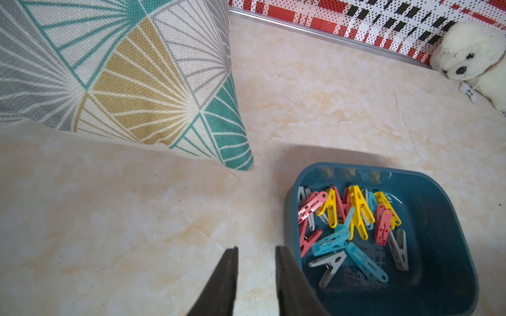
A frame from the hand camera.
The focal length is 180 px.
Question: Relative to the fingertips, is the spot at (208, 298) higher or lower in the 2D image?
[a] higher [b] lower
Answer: b

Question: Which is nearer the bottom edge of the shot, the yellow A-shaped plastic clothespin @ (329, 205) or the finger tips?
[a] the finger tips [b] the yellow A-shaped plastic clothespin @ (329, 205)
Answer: a

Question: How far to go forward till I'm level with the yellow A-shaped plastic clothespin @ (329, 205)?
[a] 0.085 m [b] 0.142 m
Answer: b

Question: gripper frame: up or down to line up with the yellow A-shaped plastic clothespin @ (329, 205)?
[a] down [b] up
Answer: a

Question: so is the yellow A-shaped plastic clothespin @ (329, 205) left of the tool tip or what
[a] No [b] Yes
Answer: a

